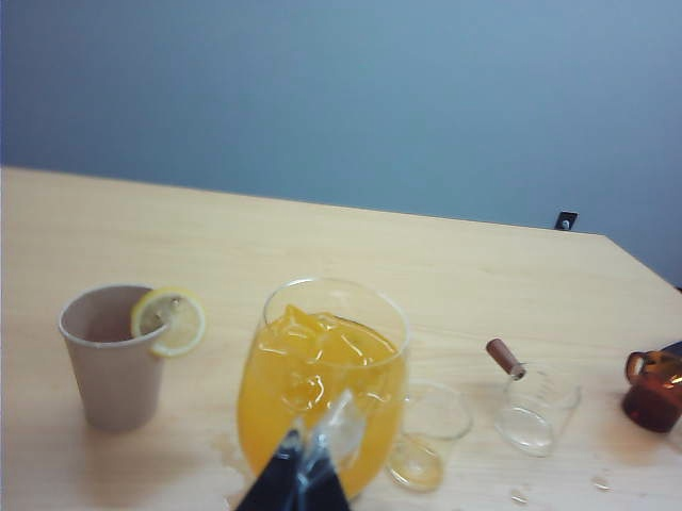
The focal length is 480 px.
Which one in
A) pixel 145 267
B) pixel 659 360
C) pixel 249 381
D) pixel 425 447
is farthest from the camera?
pixel 145 267

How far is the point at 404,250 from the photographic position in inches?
29.40

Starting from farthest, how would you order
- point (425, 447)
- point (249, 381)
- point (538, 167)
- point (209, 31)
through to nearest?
point (538, 167), point (209, 31), point (425, 447), point (249, 381)

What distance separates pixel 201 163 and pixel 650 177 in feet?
6.713

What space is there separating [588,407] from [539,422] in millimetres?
71

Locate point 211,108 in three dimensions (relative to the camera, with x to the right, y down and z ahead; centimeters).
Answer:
(-50.4, -54.2, 176.5)

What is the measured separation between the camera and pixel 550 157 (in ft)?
7.080

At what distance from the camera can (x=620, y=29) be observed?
6.265ft

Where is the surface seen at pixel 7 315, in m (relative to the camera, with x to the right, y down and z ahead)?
(-0.325, 0.056, 0.461)

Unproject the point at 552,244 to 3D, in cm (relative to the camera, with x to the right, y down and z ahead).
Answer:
(37.2, -2.3, 89.1)

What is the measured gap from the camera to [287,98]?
1.794 m

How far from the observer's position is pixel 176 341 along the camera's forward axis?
0.347m

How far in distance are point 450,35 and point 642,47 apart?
0.833 metres

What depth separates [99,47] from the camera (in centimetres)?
161.6

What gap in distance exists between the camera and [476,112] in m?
1.977

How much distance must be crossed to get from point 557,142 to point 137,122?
1.714m

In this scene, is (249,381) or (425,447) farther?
(425,447)

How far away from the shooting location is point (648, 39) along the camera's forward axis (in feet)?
6.405

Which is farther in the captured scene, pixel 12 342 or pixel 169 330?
pixel 12 342

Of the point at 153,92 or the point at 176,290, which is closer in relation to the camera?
the point at 176,290

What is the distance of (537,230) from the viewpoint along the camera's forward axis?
941 mm

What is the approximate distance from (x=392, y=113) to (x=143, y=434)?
1714mm

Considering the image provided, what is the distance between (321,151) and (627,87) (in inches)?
52.07
